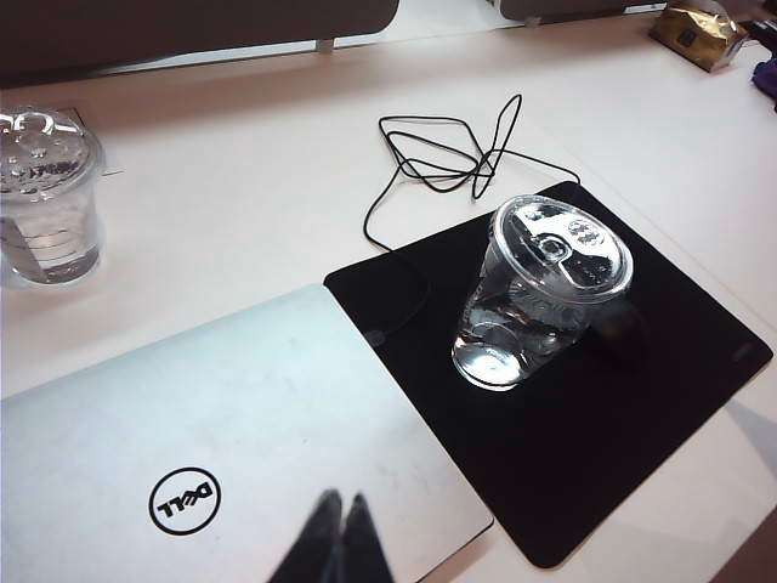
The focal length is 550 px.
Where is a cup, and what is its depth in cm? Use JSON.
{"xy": [554, 264], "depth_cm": 34.4}
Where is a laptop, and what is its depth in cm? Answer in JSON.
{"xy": [176, 460], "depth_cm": 34.8}
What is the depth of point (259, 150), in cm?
58.4
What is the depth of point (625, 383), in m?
0.487
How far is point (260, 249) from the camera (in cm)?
49.8
